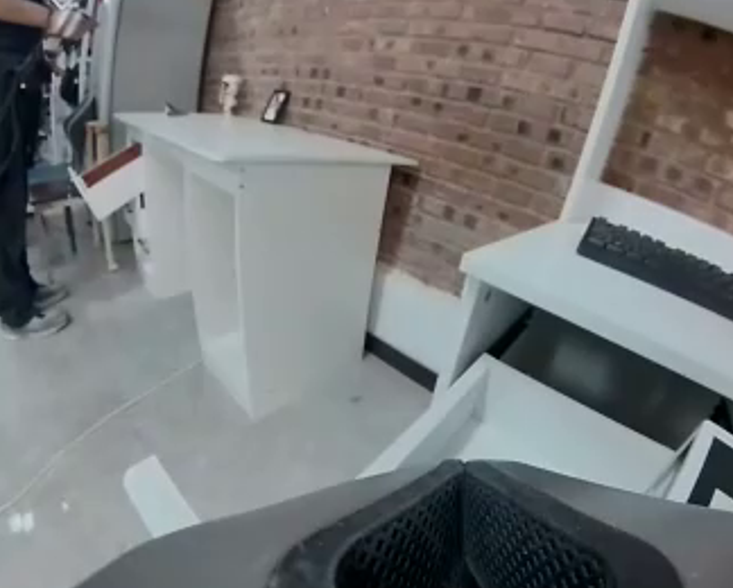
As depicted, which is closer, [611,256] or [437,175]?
[611,256]

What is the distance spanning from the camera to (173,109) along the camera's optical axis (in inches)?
50.14

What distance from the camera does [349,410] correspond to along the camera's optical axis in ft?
3.62

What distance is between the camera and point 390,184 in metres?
1.13

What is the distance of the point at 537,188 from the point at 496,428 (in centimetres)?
69.5

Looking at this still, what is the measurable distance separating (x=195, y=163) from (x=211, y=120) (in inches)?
23.95

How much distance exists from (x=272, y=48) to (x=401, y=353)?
1443mm

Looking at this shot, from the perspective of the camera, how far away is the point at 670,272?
285 mm

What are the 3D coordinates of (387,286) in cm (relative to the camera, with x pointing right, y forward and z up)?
(7.5, 123.1, 2.9)

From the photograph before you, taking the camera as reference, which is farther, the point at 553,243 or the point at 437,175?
the point at 437,175

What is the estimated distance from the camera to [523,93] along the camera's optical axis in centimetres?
75.3

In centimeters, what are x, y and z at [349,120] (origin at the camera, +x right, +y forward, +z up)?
(-8.0, 118.1, 62.0)

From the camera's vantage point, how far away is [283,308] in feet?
3.02

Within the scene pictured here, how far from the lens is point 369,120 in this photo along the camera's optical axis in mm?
1118

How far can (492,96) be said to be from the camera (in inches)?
32.01

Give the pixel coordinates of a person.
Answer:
(10, 55)

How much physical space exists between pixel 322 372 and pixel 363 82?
3.275 ft

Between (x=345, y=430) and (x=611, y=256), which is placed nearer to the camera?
(x=611, y=256)
